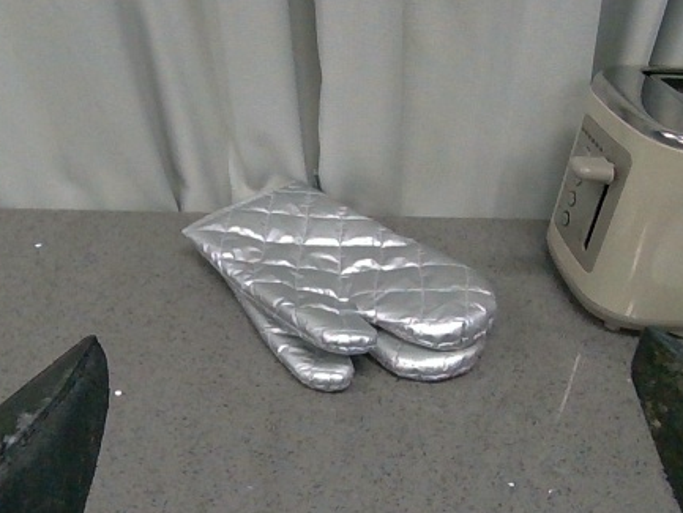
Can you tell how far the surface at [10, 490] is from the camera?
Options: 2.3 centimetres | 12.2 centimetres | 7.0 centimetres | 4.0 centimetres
7.0 centimetres
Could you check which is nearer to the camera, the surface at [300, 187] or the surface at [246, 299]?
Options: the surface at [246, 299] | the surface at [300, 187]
the surface at [246, 299]
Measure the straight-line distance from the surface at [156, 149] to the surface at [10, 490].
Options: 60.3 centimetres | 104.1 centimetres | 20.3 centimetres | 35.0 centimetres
60.3 centimetres
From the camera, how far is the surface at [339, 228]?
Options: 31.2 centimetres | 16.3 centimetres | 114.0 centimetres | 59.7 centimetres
59.7 centimetres
